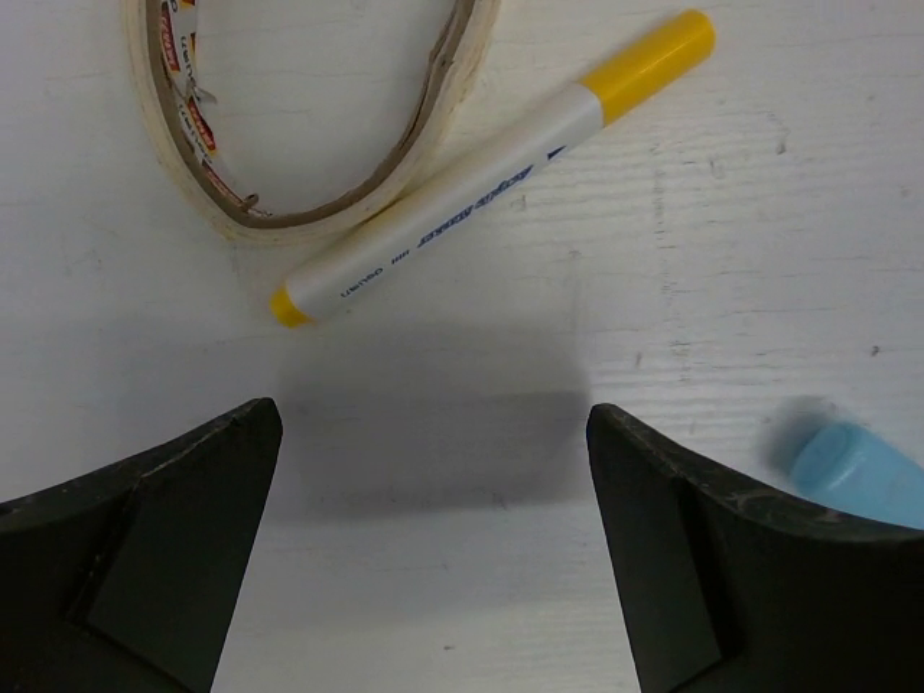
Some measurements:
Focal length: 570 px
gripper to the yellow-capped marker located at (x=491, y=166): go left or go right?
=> right
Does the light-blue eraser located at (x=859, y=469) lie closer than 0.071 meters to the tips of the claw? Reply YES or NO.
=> NO
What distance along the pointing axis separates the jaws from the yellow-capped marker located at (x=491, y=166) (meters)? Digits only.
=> 0.036
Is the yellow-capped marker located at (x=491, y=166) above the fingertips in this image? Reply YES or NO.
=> YES
